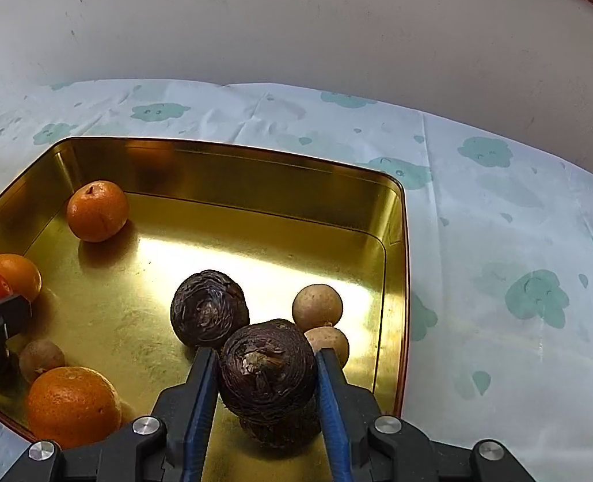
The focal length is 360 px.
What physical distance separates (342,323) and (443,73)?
415 mm

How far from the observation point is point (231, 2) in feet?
1.39

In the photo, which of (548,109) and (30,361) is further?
(548,109)

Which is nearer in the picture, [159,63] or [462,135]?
[462,135]

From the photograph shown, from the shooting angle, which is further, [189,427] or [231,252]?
[231,252]

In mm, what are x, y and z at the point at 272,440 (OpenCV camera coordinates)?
(-9, 80, 127)

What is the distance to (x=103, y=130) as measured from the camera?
1.030 feet

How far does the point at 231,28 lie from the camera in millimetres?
453

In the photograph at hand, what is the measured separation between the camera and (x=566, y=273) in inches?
8.53

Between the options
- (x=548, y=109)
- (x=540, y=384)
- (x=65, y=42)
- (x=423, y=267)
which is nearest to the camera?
(x=540, y=384)

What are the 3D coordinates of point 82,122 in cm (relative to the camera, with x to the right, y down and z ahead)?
(-23.2, -13.6, 32.6)

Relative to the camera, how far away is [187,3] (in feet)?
1.42

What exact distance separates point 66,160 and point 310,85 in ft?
1.23

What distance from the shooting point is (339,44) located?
0.44 m

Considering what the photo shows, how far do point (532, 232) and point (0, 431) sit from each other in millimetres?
382

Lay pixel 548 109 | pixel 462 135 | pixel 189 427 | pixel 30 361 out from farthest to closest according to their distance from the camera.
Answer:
pixel 548 109
pixel 462 135
pixel 30 361
pixel 189 427

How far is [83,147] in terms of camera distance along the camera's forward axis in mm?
213

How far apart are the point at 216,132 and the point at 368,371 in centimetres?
24.0

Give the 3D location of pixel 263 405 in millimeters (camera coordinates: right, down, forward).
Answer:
(-10, 51, 102)

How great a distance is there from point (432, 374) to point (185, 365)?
0.12 m

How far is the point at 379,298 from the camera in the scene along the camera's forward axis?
0.629 feet

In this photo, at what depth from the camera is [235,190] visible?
0.22m

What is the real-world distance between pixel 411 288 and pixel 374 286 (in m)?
0.02
